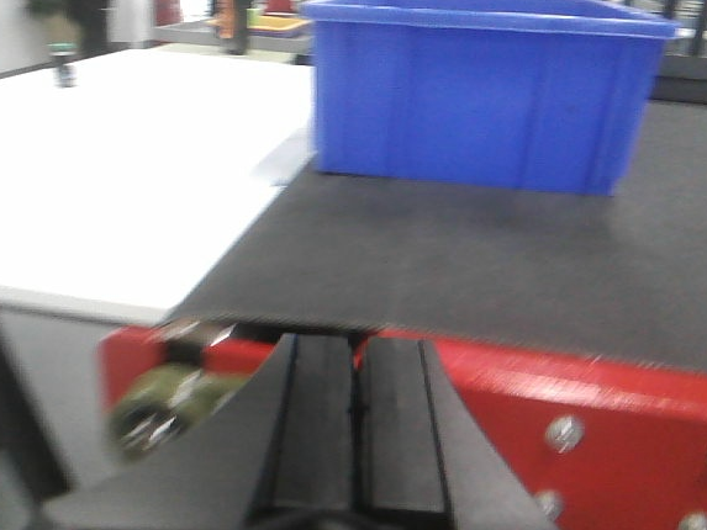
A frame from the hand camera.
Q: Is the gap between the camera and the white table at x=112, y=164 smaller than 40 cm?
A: nope
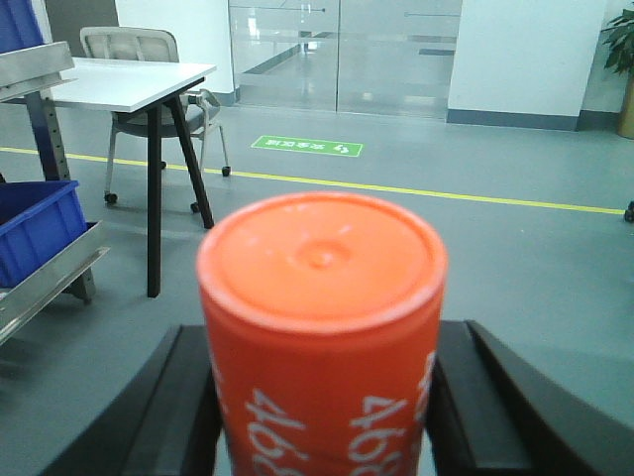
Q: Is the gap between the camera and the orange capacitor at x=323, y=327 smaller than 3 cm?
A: nope
